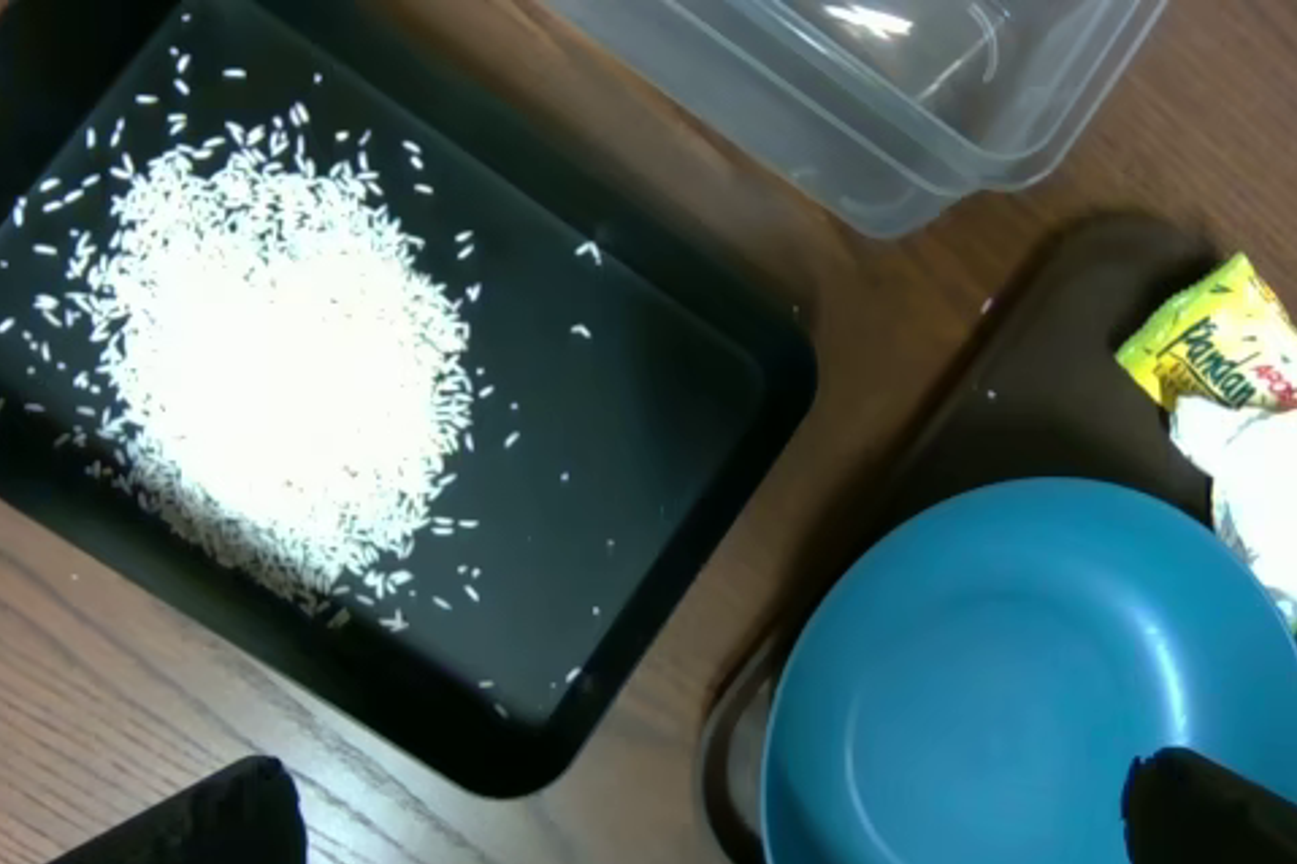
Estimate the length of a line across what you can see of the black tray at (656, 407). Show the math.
Physical size ≈ 20.7 cm
Edges: (146, 589), (465, 80)
Size in pixels = √((465 − 146)² + (589 − 80)²) = 601 px
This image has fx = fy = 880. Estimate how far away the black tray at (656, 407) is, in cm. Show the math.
Depth = focal length × physical size ÷ size in pixels = 880 × 20.7 ÷ 601 = 30.3 cm
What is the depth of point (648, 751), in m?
0.321
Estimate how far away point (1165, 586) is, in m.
0.325
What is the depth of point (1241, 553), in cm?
34.2
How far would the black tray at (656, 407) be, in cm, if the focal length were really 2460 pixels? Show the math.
Depth = focal length × physical size ÷ size in pixels = 2460 × 20.7 ÷ 601 = 84.7 cm
